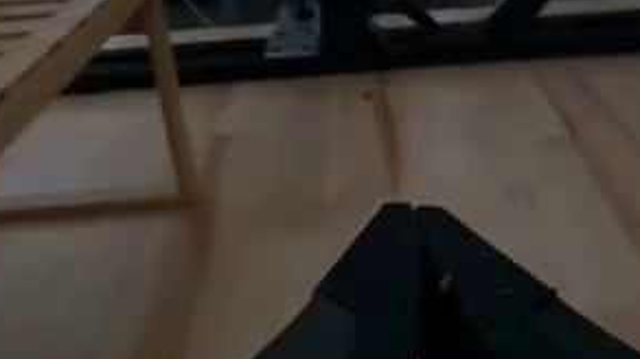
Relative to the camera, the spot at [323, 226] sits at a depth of 45.5 cm.
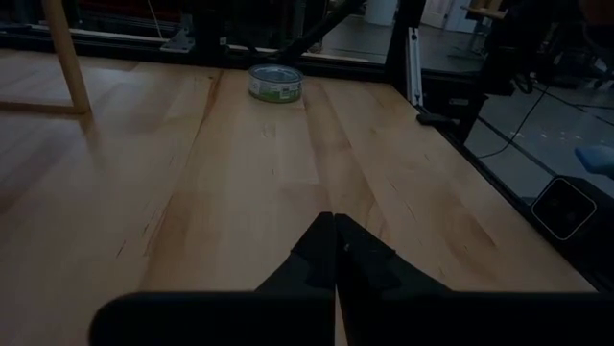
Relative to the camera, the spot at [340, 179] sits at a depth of 32.5 cm.
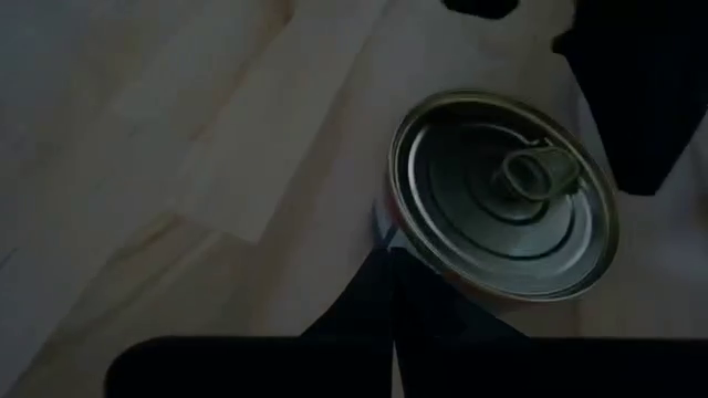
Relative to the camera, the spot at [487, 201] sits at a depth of 13.5 cm.
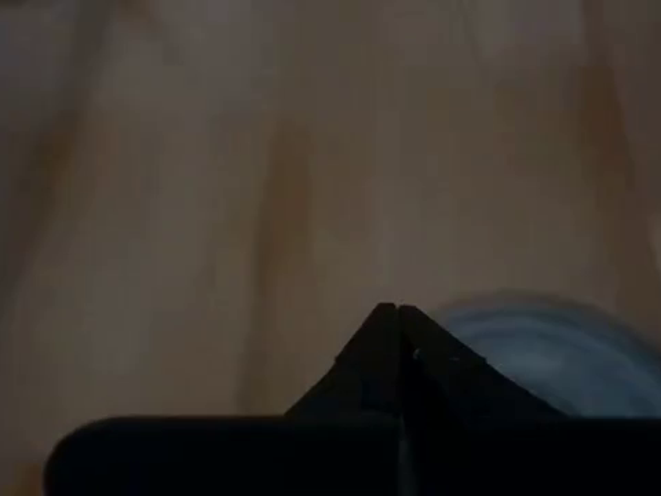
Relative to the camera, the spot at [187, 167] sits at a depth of 20.8 cm.
